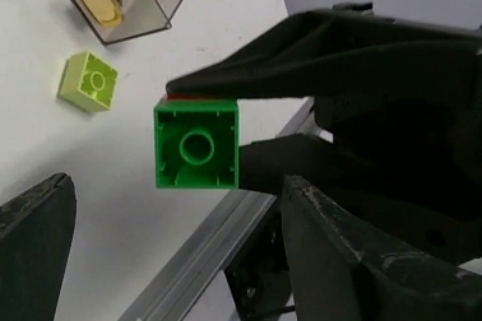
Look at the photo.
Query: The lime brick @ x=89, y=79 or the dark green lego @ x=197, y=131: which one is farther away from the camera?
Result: lime brick
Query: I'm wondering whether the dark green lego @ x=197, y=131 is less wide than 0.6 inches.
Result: Nope.
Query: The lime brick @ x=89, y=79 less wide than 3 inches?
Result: Yep.
